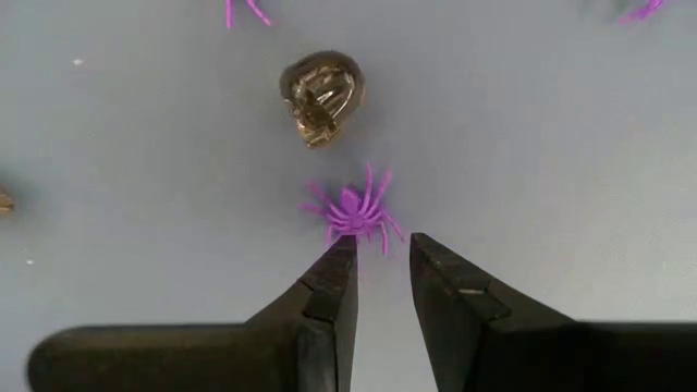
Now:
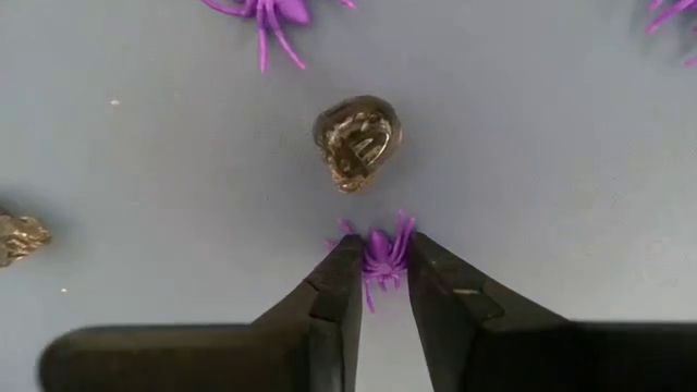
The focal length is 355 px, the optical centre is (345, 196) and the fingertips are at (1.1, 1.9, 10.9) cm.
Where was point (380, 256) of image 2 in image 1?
[351, 210]
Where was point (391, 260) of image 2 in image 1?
[362, 213]
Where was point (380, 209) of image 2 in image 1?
[348, 163]
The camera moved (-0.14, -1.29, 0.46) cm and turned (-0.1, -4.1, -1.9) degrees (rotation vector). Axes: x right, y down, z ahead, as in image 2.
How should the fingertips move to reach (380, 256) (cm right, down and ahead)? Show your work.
In image 1: (351, 210)
Lens distortion: small
Corrected for the turn = (351, 210) rotated by (0.1, 4.1, 1.9) degrees = (376, 210)
Shift in y = 210 - 256 = -46 px
Pixels from centre = 210 - 196 = 14 px
Depth = (focal length * move down - pixels from centre * move ahead) / shift = (355 * (-1.29) - 14 * 0.46) / (-46) = (-457.95 - 6.44) / (-46) = -464.39 / (-46) = 10.1 cm
Right of the camera = (x - centre x) * depth / focal length = (380 - 345) * 10.1 / 355 = 1.0 cm
Down from the camera = (y - centre y) * depth / focal length = (256 - 196) * 10.1 / 355 = 1.7 cm
From the fingertips = (right, down, depth) - fingertips = (1.0, 1.7, 10.1) - (1.1, 1.9, 10.9) = (-0.1, -0.2, -0.8) cm
Would the fingertips close on that exact spot? yes
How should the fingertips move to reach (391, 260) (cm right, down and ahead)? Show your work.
In image 1: (362, 213)
Lens distortion: small
Corrected for the turn = (362, 213) rotated by (0.1, 4.1, 1.9) degrees = (387, 213)
Shift in y = 213 - 260 = -47 px
Pixels from centre = 213 - 196 = 17 px
Depth = (focal length * move down - pixels from centre * move ahead) / shift = (355 * (-1.29) - 17 * 0.46) / (-47) = (-457.95 - 7.82) / (-47) = -465.77 / (-47) = 9.9 cm
Right of the camera = (x - centre x) * depth / focal length = (391 - 345) * 9.9 / 355 = 1.3 cm
Down from the camera = (y - centre y) * depth / focal length = (260 - 196) * 9.9 / 355 = 1.8 cm
From the fingertips = (right, down, depth) - fingertips = (1.3, 1.8, 9.9) - (1.1, 1.9, 10.9) = (0.2, -0.1, -1.0) cm
Would the fingertips close on that exact spot? yes
